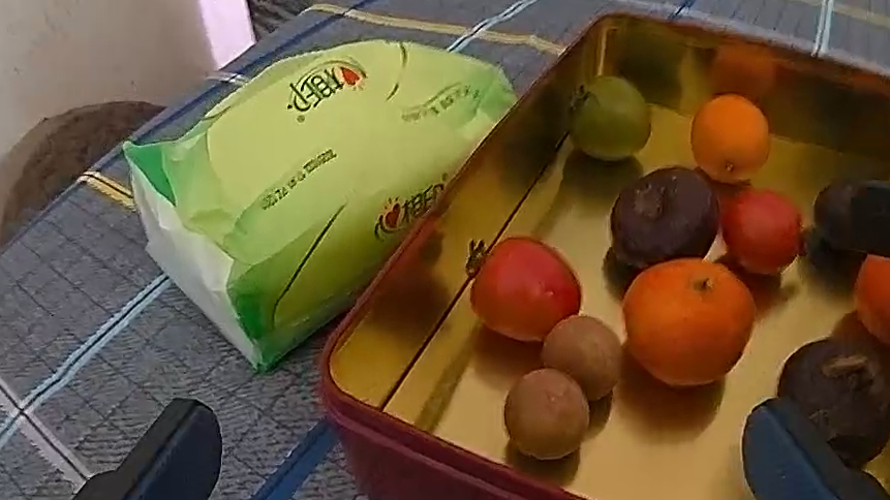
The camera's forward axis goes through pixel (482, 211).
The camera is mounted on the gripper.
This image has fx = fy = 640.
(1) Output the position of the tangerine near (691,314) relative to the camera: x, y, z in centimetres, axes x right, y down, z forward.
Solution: 5.9, 2.6, 17.2
